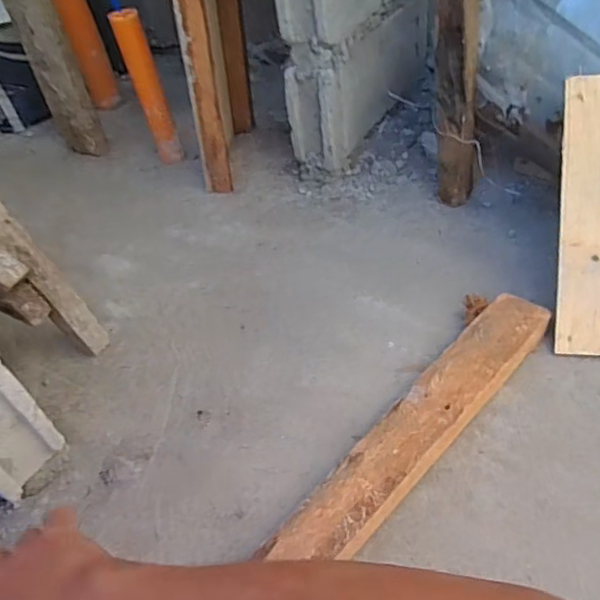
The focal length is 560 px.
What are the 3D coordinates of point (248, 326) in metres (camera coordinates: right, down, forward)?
(-0.078, 0.056, 0.952)

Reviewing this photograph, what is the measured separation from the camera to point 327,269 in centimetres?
103.3

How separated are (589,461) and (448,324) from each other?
29.6 centimetres

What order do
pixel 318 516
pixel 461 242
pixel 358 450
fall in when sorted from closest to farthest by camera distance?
pixel 318 516 < pixel 358 450 < pixel 461 242

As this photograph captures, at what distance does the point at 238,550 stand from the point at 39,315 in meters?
0.456

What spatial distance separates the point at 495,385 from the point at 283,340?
0.347m

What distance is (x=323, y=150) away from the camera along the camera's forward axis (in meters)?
1.206

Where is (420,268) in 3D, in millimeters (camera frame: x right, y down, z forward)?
(222, -46, 994)

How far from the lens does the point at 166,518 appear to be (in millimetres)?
703

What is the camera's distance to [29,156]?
63.08 inches

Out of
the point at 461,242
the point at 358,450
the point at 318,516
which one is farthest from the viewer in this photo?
the point at 461,242

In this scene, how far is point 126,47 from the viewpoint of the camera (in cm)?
127.7

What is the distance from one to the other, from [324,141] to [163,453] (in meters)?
0.714

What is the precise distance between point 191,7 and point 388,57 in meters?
0.477

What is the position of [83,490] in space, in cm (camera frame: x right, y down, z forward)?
(-28.2, 26.2, 75.2)

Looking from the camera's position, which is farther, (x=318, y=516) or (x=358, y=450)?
(x=358, y=450)

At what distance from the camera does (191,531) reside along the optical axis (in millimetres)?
682

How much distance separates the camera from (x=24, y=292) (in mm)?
840

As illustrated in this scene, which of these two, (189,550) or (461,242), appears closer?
(189,550)

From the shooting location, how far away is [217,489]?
72.1 centimetres

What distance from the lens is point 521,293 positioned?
86.2 centimetres

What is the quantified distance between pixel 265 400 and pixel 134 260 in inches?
19.86
